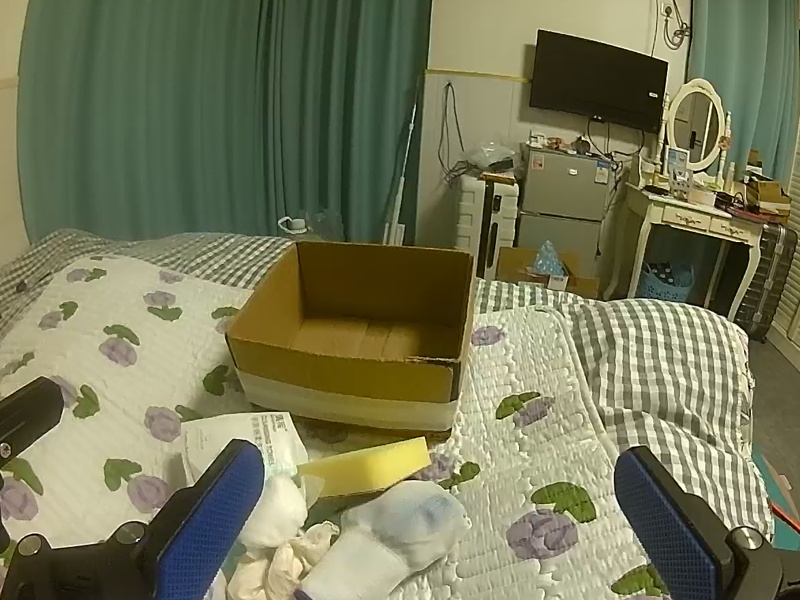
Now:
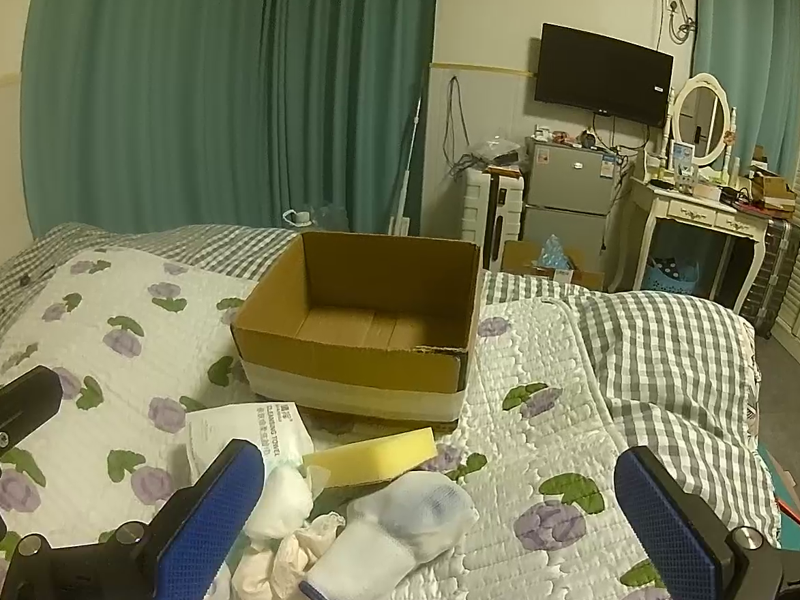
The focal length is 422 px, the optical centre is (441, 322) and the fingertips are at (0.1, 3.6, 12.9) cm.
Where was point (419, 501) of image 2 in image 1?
[412, 510]
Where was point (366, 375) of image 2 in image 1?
[360, 385]
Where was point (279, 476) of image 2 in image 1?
[274, 485]
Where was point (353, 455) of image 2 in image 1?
[347, 464]
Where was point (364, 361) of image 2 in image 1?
[358, 371]
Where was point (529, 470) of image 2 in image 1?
[522, 478]
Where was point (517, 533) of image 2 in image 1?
[509, 541]
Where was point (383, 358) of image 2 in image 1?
[377, 369]
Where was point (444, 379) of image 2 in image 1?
[437, 389]
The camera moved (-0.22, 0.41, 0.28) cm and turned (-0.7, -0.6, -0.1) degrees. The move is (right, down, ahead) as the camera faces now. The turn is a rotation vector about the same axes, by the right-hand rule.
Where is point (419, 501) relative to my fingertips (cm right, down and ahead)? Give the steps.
Same point in image 1: (412, 510)
Lens distortion: small
With the camera's turn undone = (412, 510) rotated by (0.7, 0.6, 0.1) degrees = (416, 504)
Shift in x = 416 - 419 = -3 px, too small to triangulate
Depth by eye: about 25.2 cm
Right of the camera: about -1.4 cm
Down from the camera: about 11.4 cm
From the fingertips = (right, down, depth) - fingertips = (-1.4, 11.4, 25.2) - (0.1, 3.6, 12.9) = (-1.5, 7.8, 12.3) cm
If I closed now, would that point be between the fingertips? no
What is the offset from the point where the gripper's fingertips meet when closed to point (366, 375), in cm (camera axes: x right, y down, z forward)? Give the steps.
Same point in image 1: (360, 385)
Lens distortion: small
With the camera's turn undone = (360, 385) rotated by (0.7, 0.6, 0.1) degrees = (365, 379)
Shift in y = 379 - 375 = 4 px, too small to triangulate
Depth by eye: about 35.8 cm
Right of the camera = (x - centre x) * depth / focal length = (366 - 441) * 35.8 / 422 = -6.4 cm
Down from the camera = (y - centre y) * depth / focal length = (375 - 322) * 35.8 / 422 = 4.5 cm
From the fingertips = (right, down, depth) - fingertips = (-6.4, 4.5, 35.8) - (0.1, 3.6, 12.9) = (-6.5, 0.9, 22.9) cm
If I closed now, would that point be between the fingertips? no
